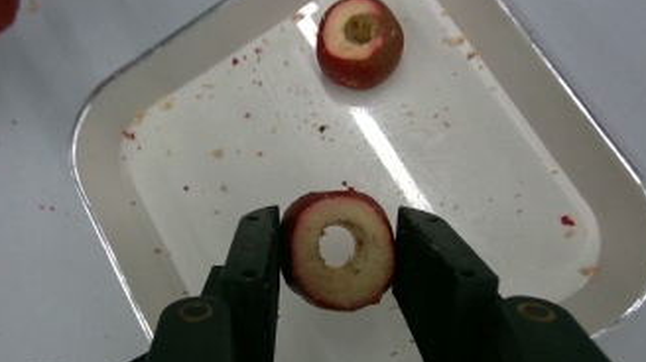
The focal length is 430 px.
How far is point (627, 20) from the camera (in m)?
0.143
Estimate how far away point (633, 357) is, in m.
0.131
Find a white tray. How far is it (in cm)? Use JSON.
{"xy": [219, 130], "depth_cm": 15.9}
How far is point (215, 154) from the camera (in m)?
0.158
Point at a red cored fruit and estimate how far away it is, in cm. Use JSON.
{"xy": [345, 286], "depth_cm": 8.4}
